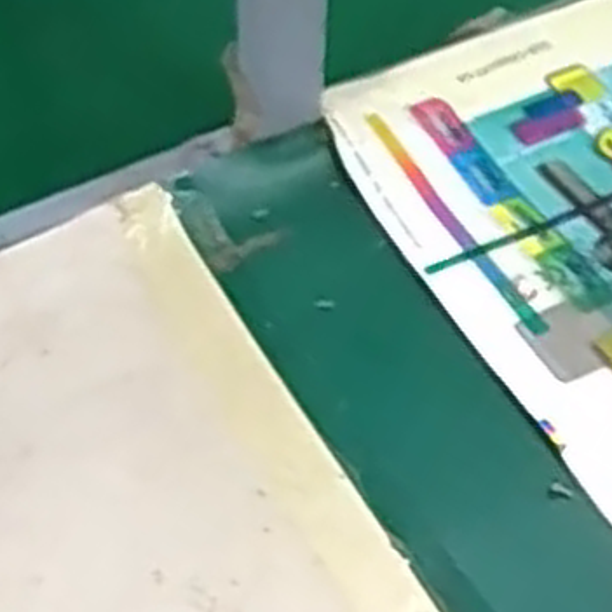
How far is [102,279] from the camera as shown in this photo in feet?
1.88

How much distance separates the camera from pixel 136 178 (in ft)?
2.01

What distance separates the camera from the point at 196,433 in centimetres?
52.7

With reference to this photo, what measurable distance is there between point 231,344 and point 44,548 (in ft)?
0.39

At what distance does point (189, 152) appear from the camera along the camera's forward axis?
62.5 cm

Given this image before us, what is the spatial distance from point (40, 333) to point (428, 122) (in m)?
0.22

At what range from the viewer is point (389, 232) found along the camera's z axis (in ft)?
1.96

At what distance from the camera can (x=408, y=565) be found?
1.614ft

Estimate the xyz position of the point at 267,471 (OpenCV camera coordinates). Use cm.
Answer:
(-1.6, 6.6, 51.7)

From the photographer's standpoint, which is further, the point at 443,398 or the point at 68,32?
the point at 68,32

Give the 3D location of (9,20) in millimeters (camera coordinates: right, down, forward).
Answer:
(-214, -207, 912)

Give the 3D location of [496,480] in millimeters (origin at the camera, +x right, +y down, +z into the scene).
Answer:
(74, 68, 513)

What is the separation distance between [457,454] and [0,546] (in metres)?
0.18

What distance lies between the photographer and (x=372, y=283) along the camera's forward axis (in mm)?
582

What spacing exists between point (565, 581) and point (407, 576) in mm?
58

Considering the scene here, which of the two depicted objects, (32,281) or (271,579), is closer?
(271,579)

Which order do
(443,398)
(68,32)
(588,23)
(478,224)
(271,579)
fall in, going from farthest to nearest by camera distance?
(68,32)
(588,23)
(478,224)
(443,398)
(271,579)

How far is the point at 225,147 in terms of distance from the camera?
0.62m

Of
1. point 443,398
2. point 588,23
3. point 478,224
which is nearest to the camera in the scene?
point 443,398

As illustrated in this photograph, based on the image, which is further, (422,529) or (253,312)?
(253,312)

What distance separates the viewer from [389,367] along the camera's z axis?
0.55 meters

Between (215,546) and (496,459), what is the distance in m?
0.12

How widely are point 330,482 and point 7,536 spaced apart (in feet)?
0.42
